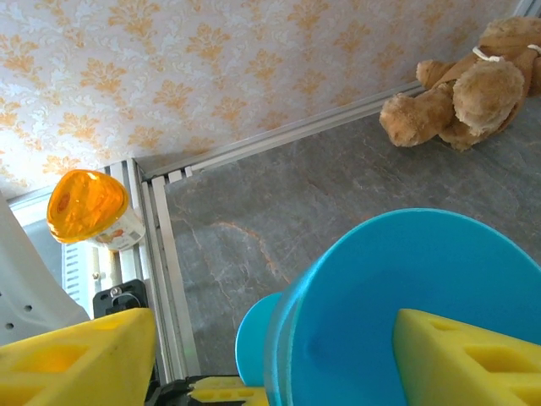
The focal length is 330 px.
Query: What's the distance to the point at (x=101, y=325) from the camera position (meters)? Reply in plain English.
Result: The point at (x=101, y=325) is at a depth of 0.079 metres.
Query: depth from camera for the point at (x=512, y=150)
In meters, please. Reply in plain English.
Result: The distance from the camera to the point at (x=512, y=150) is 0.485 metres.
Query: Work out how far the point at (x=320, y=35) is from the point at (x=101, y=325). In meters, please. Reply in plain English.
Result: From the point at (x=320, y=35) to the point at (x=101, y=325) it is 0.497 metres.
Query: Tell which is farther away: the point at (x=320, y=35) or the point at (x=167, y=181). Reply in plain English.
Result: Given the point at (x=320, y=35) and the point at (x=167, y=181), the farther one from the lens is the point at (x=167, y=181).
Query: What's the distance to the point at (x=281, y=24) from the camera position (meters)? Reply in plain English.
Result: The camera is separated from the point at (x=281, y=24) by 0.445 metres.
